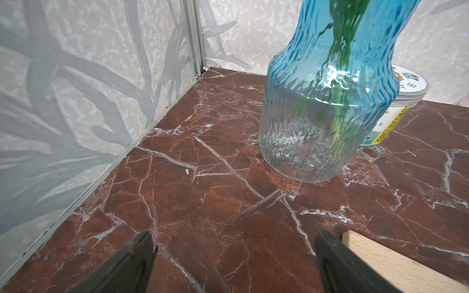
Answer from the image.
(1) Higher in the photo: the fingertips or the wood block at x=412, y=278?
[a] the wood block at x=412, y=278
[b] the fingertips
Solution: b
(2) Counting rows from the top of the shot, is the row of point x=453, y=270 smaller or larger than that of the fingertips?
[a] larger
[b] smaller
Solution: a
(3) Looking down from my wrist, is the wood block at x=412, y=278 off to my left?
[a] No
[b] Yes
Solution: a
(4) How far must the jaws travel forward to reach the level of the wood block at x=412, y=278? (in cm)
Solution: 1.4 centimeters
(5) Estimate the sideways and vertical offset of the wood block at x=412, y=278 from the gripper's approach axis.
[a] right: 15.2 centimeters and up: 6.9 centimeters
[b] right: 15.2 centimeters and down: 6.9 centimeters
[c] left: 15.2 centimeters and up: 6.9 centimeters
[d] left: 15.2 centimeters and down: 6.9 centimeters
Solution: b
